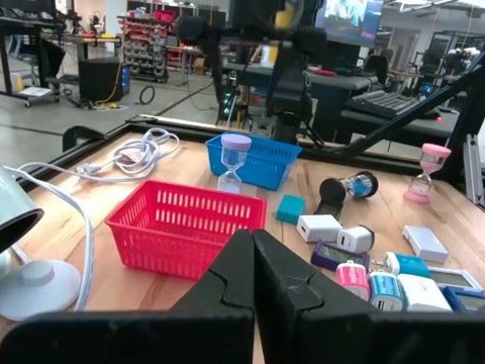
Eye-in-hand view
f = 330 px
How far forward of the tool tip is the blue digital clock @ (467, 301), along the tool axis?

17.5 cm

In the camera on the hand, the blue digital clock @ (467, 301) is how much up or down from the gripper center line?

16.9 cm down

how far left or right do the fingers have to go to be in line with the blue digital clock @ (467, 301)

23.8 cm to the right

What forward advance puts the fingertips level with the teal block @ (292, 205)?

34.5 cm

How far across, left or right, is the teal block @ (292, 205) from the jaws?

8.9 cm to the right

